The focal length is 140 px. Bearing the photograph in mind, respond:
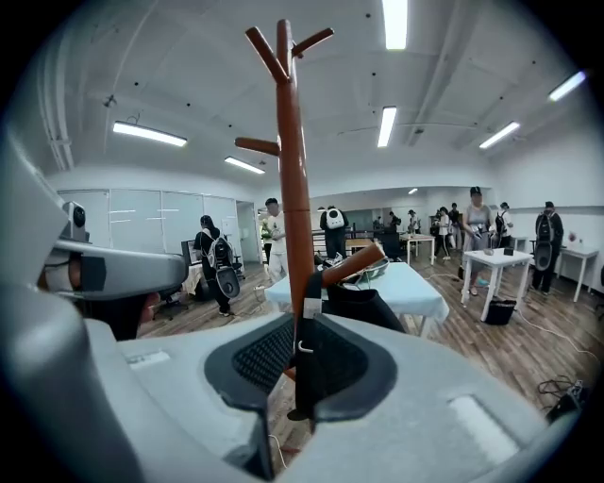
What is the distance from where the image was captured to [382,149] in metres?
3.390

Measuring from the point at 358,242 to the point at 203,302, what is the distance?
3.563 metres

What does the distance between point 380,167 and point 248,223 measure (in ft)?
14.681

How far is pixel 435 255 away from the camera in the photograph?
3.296 metres

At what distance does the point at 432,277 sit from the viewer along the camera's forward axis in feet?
7.528

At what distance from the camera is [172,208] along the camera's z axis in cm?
238.4

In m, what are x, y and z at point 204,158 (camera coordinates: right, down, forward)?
(-2.648, -2.221, 3.013)

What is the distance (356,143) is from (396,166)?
1.333 meters

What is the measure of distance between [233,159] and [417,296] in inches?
135.10

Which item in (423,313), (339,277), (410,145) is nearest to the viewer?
(339,277)

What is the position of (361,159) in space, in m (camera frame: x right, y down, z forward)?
(1.685, -2.423, 3.674)

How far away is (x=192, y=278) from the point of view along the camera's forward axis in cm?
203.6

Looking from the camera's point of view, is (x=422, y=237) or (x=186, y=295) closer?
(x=186, y=295)

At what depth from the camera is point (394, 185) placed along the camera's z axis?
3.537 metres

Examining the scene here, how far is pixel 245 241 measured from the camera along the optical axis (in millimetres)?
4609

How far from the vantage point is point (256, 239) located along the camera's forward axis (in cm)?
475.2

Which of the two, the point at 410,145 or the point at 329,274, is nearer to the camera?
the point at 329,274

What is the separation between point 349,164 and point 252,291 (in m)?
4.254

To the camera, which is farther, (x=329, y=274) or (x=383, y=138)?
(x=383, y=138)

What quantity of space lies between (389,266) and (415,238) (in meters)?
2.799

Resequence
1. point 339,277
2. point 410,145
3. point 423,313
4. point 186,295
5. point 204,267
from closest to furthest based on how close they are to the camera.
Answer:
1. point 339,277
2. point 423,313
3. point 204,267
4. point 186,295
5. point 410,145

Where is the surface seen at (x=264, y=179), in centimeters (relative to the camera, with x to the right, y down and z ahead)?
(-135.0, -215.1, 455.3)

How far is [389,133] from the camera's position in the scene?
1.947 meters
